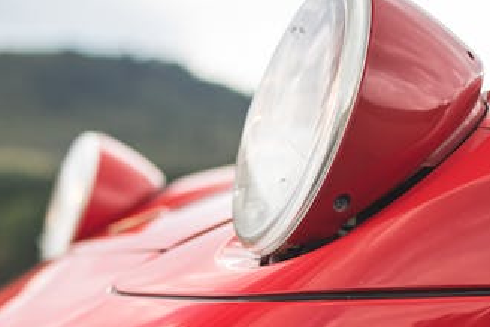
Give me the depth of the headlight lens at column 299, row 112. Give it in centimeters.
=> 88.5
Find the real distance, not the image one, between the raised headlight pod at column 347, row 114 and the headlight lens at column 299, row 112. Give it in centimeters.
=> 5.2
